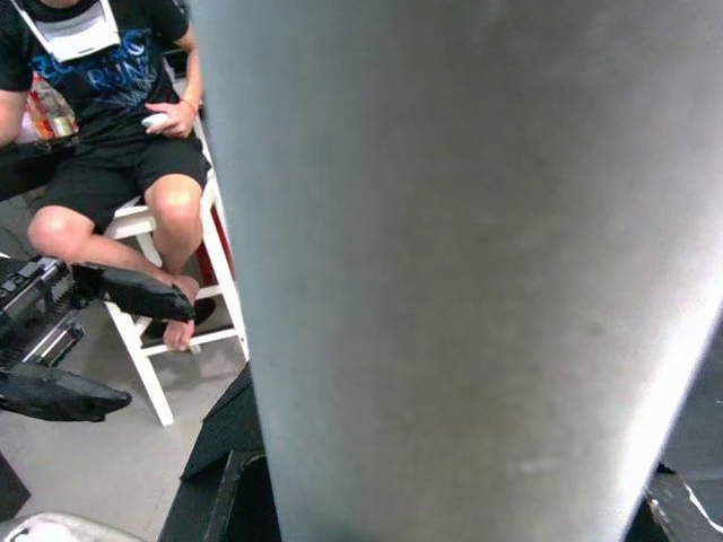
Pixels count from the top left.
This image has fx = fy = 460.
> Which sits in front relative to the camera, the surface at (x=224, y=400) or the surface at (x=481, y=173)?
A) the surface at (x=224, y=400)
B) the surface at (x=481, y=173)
B
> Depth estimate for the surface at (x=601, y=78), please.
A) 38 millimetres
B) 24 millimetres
A
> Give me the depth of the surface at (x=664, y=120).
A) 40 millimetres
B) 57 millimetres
A
